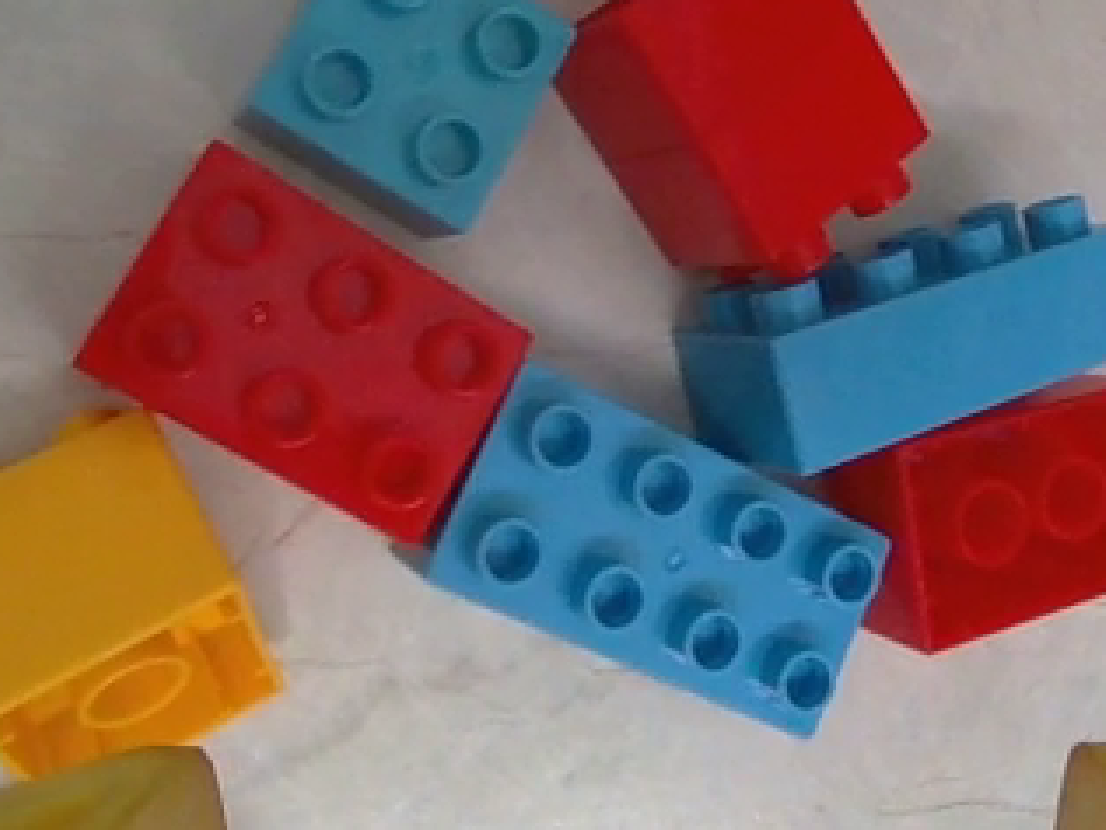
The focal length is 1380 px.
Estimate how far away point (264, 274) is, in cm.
16.7
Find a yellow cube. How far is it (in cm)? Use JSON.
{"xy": [89, 597], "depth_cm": 15.2}
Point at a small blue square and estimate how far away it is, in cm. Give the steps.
Pixel: (411, 61)
Opposite edges: (304, 7), (523, 138)
Apparent span = sqrt((523 - 304)^2 + (138 - 7)^2) = 255 px
Real span: about 3.2 cm
Depth = focal length * real span / apparent span = 1380 * 3.2 / 255 = 17.3 cm
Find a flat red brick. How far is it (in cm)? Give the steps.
Pixel: (306, 341)
Opposite edges: (140, 250), (481, 444)
Apparent span = sqrt((481 - 140)^2 + (444 - 250)^2) = 392 px
Real span: about 4.8 cm
Depth = focal length * real span / apparent span = 1380 * 4.8 / 392 = 16.9 cm
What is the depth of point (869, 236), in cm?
22.2
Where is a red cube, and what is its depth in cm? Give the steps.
Pixel: (743, 82)
Opposite edges: (627, 191), (873, 30)
Apparent span = sqrt((873 - 627)^2 + (191 - 30)^2) = 294 px
Real span: about 4.1 cm
Depth = focal length * real span / apparent span = 1380 * 4.1 / 294 = 19.2 cm
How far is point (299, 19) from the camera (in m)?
0.17
